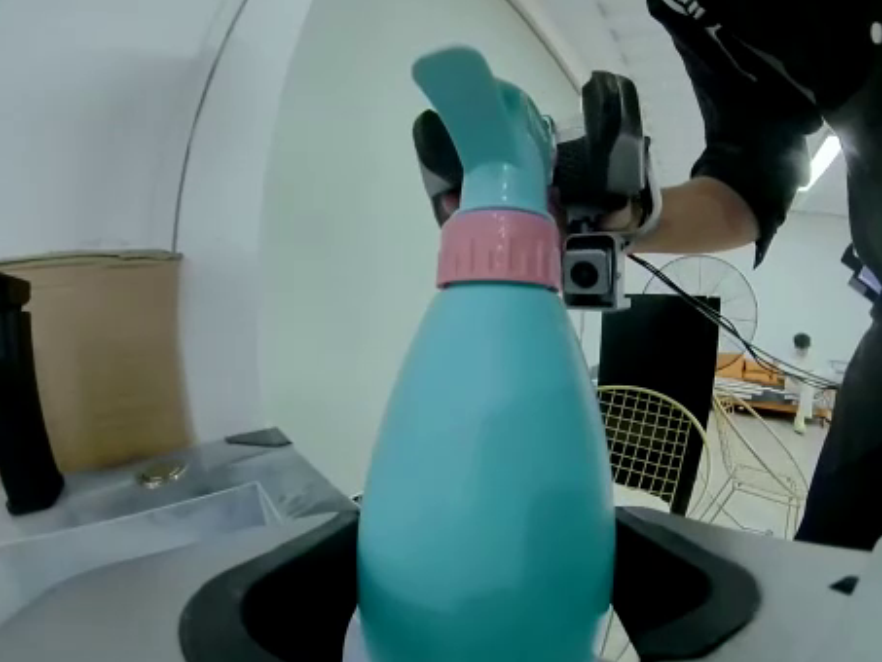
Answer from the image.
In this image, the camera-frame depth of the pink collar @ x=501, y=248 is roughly 8 centimeters.
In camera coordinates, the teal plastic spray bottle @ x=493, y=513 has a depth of 6 centimeters.
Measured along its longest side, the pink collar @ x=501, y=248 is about 3 centimeters.
